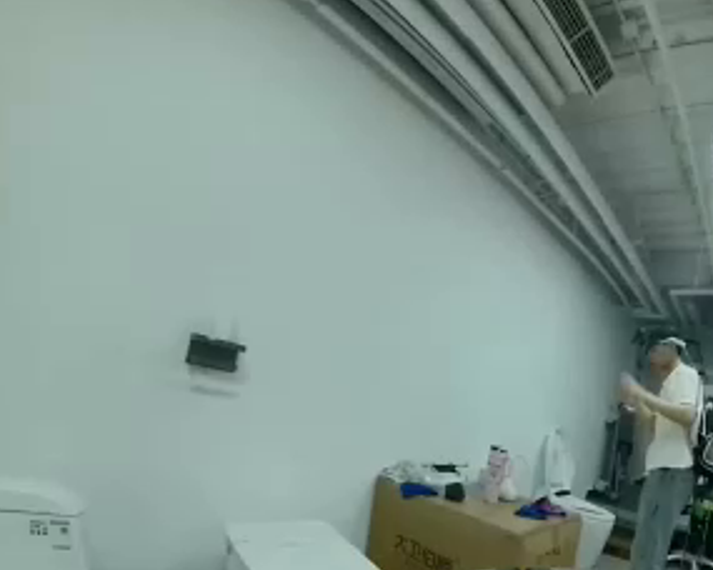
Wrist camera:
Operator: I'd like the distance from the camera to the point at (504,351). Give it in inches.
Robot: 81.8in
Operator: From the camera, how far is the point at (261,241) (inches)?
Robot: 54.3in
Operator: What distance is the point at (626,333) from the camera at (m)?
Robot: 3.313m
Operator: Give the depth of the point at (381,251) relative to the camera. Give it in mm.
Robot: 1653mm
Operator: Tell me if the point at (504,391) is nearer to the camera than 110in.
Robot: yep
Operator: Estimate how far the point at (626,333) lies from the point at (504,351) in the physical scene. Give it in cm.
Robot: 233.4cm
